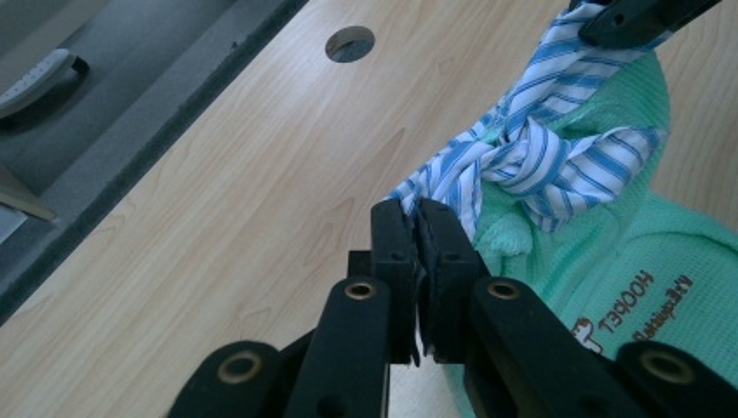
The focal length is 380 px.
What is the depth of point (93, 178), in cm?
113.5
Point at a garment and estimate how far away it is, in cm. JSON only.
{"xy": [662, 262], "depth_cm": 21.6}
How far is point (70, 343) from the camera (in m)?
0.284
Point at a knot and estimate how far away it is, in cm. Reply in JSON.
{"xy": [526, 148], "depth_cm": 10.0}
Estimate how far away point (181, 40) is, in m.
1.331
